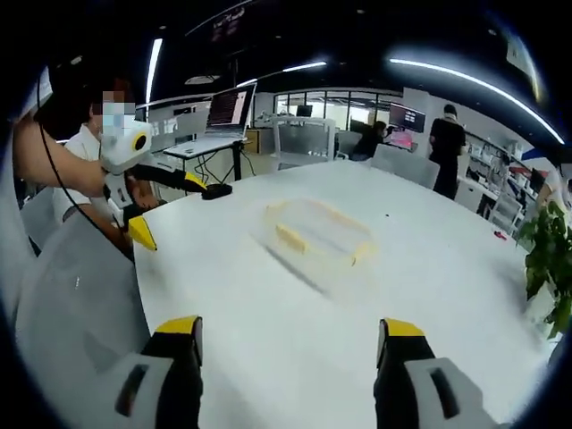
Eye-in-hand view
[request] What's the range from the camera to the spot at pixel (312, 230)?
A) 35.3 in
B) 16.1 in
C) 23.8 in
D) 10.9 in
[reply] B
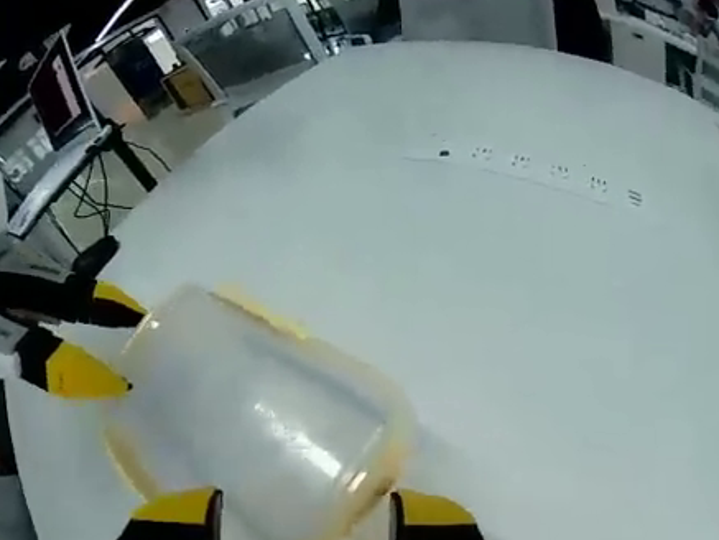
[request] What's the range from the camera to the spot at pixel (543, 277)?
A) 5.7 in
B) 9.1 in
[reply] B
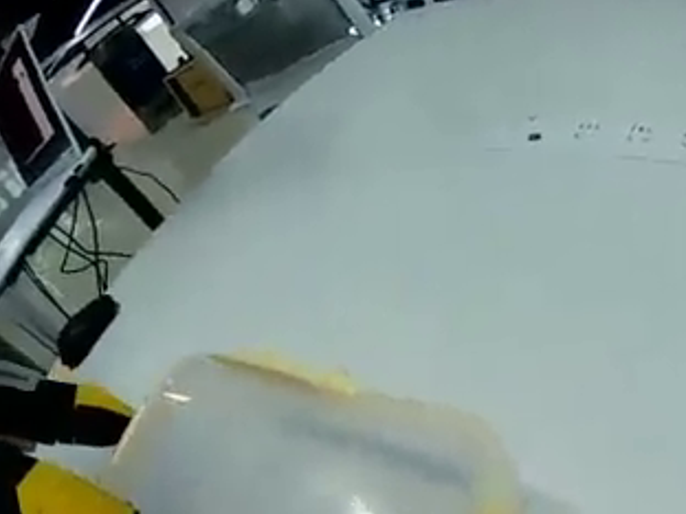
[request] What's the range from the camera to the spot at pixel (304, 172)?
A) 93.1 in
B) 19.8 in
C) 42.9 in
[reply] B
